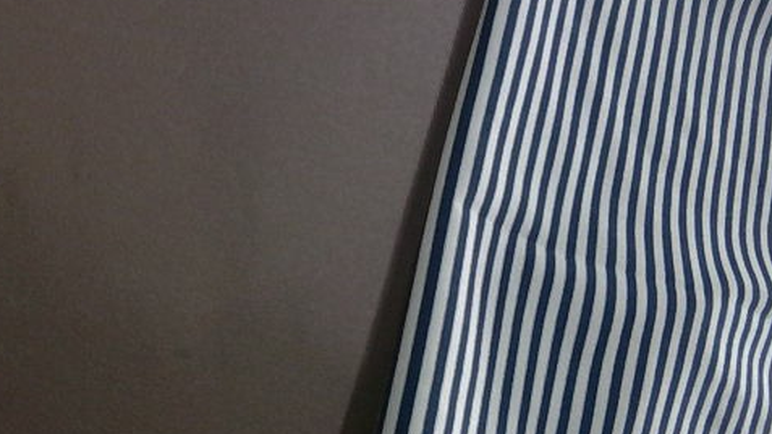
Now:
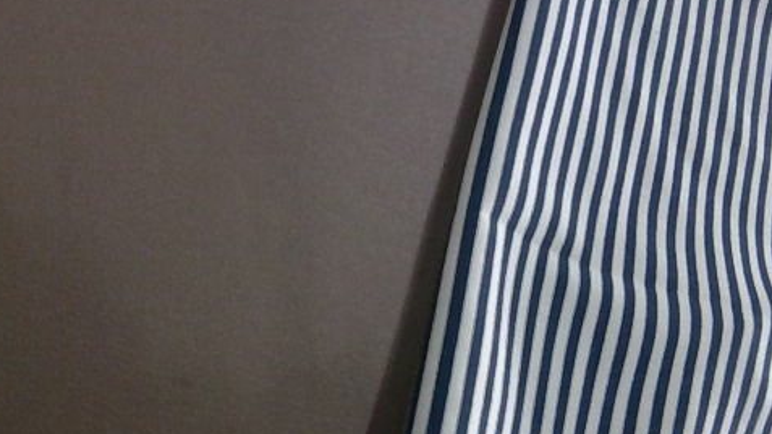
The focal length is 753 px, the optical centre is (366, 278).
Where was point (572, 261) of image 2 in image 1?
[538, 245]
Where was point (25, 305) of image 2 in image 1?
[40, 284]
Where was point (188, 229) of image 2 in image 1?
[187, 215]
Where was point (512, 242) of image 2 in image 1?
[483, 227]
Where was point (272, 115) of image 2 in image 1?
[263, 111]
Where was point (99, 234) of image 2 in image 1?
[107, 220]
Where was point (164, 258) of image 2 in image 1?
[165, 242]
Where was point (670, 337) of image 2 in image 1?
[628, 315]
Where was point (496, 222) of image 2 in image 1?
[468, 210]
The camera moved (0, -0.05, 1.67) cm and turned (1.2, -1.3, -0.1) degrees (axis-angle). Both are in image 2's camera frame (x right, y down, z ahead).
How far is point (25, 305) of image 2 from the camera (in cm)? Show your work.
In image 1: (40, 284)
Lens distortion: small
Corrected for the turn = (40, 284) rotated by (-1.2, 1.3, 0.1) degrees = (60, 299)
Disparity in x = 60 - 25 = 35 px
Pixels from centre = 60 - 366 = -306 px
Depth = (focal length · move right - pixels from centre · move ahead) / disparity = (753 · 0 - (-306) · 1.67) / 35 = (0 - (-511.02)) / 35 = 511.02 / 35 = 14.6 cm
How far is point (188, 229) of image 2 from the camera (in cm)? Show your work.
In image 1: (187, 215)
Lens distortion: small
Corrected for the turn = (187, 215) rotated by (-1.2, 1.3, 0.1) degrees = (205, 231)
Disparity in x = 205 - 188 = 17 px
Pixels from centre = 205 - 366 = -161 px
Depth = (focal length · move right - pixels from centre · move ahead) / disparity = (753 · 0 - (-161) · 1.67) / 17 = (0 - (-268.87)) / 17 = 268.87 / 17 = 15.8 cm
